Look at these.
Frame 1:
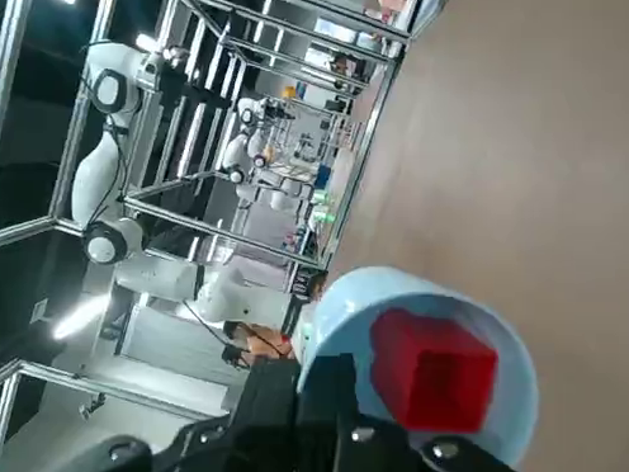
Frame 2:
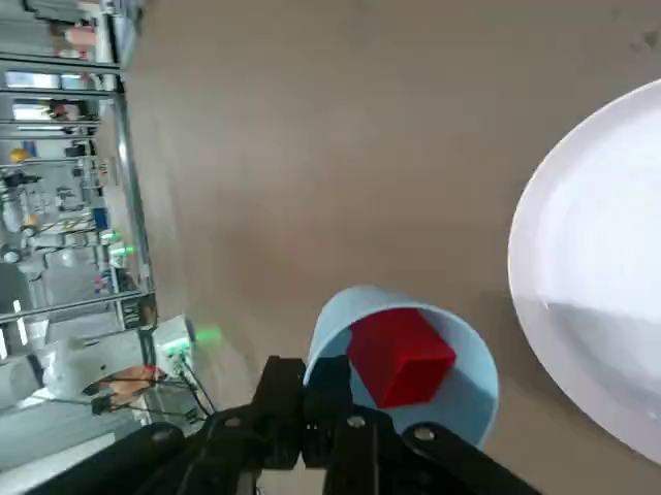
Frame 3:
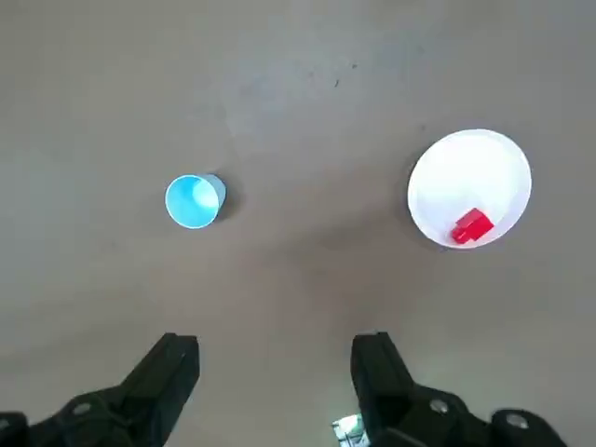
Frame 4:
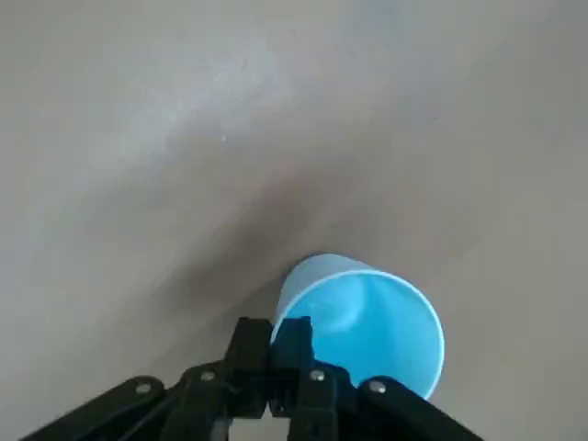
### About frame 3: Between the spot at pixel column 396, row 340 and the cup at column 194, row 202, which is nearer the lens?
cup at column 194, row 202

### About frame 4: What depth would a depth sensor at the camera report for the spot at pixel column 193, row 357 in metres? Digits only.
0.22

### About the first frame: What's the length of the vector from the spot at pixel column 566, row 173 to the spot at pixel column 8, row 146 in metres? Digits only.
4.18

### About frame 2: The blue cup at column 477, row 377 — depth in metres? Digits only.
0.15

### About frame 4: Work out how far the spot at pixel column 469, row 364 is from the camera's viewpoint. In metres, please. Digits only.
0.27

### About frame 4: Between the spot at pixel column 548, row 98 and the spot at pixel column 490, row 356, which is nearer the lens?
spot at pixel column 548, row 98

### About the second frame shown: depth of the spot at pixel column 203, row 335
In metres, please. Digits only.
1.13

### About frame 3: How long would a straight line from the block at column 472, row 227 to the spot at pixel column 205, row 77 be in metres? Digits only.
0.46

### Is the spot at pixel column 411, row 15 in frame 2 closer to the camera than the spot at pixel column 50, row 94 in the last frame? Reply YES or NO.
NO.

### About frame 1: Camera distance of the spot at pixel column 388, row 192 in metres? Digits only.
1.30

